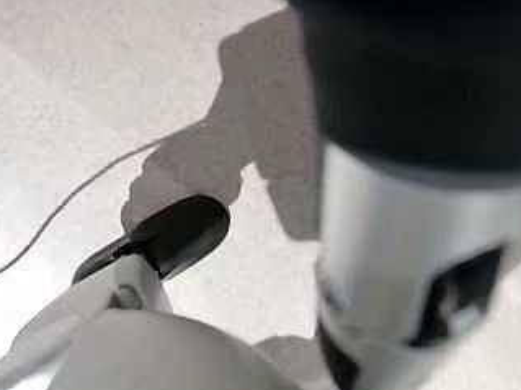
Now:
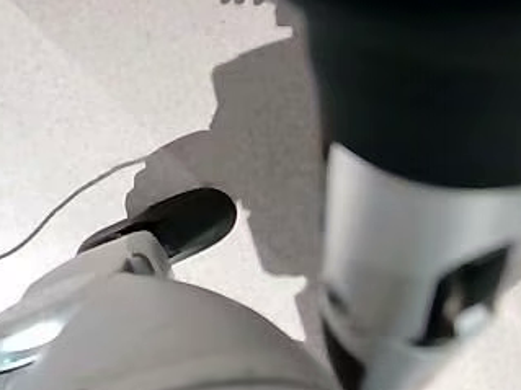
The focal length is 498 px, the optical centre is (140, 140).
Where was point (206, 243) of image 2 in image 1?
[201, 254]
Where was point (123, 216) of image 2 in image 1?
[113, 236]
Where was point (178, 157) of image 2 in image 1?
[166, 168]
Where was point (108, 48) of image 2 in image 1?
[84, 62]
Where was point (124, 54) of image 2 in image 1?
[101, 68]
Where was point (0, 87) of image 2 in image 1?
out of view
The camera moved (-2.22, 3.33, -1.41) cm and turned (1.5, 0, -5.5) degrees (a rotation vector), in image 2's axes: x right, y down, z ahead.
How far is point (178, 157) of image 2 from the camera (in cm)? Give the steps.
In image 1: (166, 168)
Lens distortion: small
Without the rotation = (166, 168) rotated by (-1.5, 0, 5.5) degrees = (163, 183)
Shift in y = 183 - 157 = 26 px
Pixels from centre = 183 - 140 = 43 px
Depth = (focal length * move down - pixels from centre * move ahead) / shift = (498 * 3.33 - 43 * (-1.41)) / 26 = (1658.34 - (-60.63)) / 26 = 1718.97 / 26 = 66.1 cm
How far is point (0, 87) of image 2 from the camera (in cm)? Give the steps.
In image 1: out of view, so can't triangulate
Depth by eye ~ 66.6 cm
